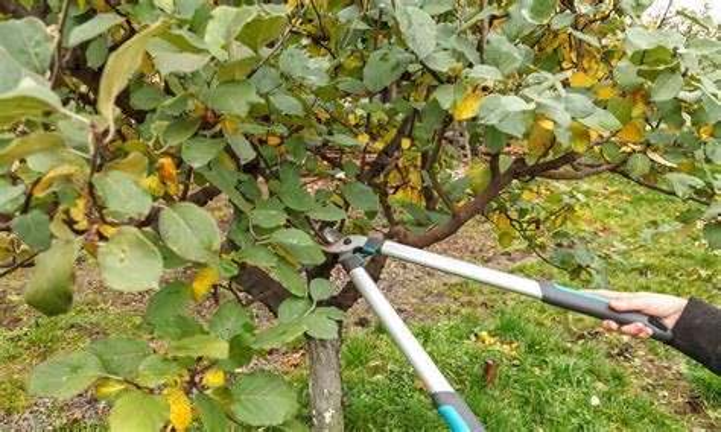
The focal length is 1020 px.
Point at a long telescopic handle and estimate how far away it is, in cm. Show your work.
Location: (524, 288)
Endpoints: (368, 242), (673, 333)
Apparent size = sqrt((673 - 368)**2 + (333 - 242)**2) = 318 px
Real size ~ 50.1 cm
Distance from the camera = focal length * real size / apparent size = 1020 * 50.1 / 318 = 160.7 cm
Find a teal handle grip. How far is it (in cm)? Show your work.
Location: (600, 309)
Endpoints: (539, 283), (673, 333)
Apparent size = sqrt((673 - 539)**2 + (333 - 283)**2) = 143 px
Real size ~ 22.7 cm
Distance from the camera = focal length * real size / apparent size = 1020 * 22.7 / 143 = 161.9 cm
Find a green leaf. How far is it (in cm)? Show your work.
Location: (123, 67)
Endpoints: (98, 111), (157, 22)
Apparent size = sqrt((157 - 98)**2 + (111 - 22)**2) = 107 px
Real size ~ 10.2 cm
Distance from the camera = focal length * real size / apparent size = 1020 * 10.2 / 107 = 97.2 cm
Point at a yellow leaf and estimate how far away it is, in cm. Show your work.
Location: (53, 177)
Endpoints: (32, 190), (75, 166)
Apparent size = sqrt((75 - 32)**2 + (190 - 166)**2) = 49 px
Real size ~ 4.8 cm
Distance from the camera = focal length * real size / apparent size = 1020 * 4.8 / 49 = 99.9 cm
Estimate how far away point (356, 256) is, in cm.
162.7
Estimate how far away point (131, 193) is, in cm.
102.1
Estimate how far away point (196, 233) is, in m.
1.092
